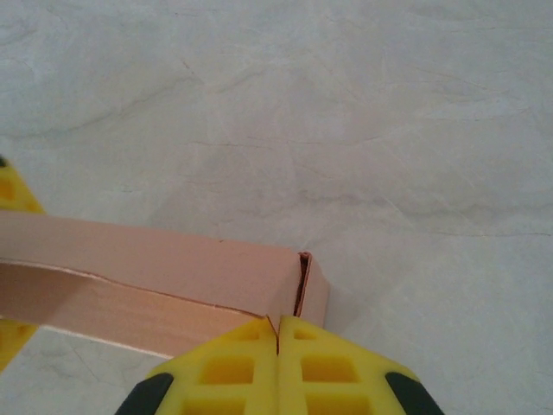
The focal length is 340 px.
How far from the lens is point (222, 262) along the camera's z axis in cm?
10.8

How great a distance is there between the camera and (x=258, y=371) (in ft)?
0.21

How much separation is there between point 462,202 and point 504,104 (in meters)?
0.07

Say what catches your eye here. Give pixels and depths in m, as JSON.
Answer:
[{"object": "box", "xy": [155, 268], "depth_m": 0.106}]

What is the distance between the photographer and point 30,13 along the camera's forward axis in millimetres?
352

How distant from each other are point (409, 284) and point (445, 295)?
0.02 metres

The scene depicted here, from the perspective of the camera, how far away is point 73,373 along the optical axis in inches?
8.87

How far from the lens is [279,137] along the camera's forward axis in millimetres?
242

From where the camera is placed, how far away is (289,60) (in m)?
0.26

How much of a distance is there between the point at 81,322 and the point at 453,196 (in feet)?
0.67

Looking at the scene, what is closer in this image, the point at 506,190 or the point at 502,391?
the point at 502,391

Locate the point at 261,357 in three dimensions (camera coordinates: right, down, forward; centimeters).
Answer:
(-0.2, 3.1, 7.0)

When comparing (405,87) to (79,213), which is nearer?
(405,87)

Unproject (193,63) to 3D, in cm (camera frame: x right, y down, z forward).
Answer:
(-6.6, -12.1, 28.1)

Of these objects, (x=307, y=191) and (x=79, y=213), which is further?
(x=79, y=213)

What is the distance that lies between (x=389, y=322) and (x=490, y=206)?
0.296 ft

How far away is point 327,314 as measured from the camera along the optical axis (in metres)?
0.20

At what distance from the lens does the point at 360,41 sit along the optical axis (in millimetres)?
250
